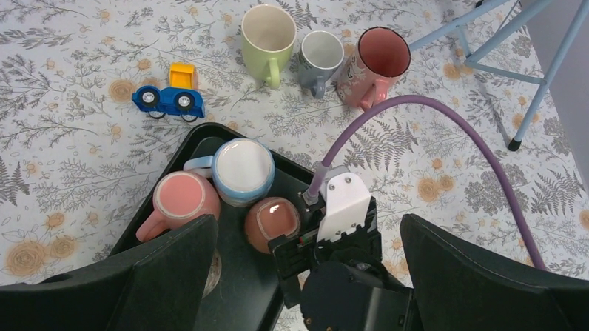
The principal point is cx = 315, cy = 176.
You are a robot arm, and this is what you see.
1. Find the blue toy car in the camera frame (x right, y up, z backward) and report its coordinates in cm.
(-20.3, 10.8, -45.3)
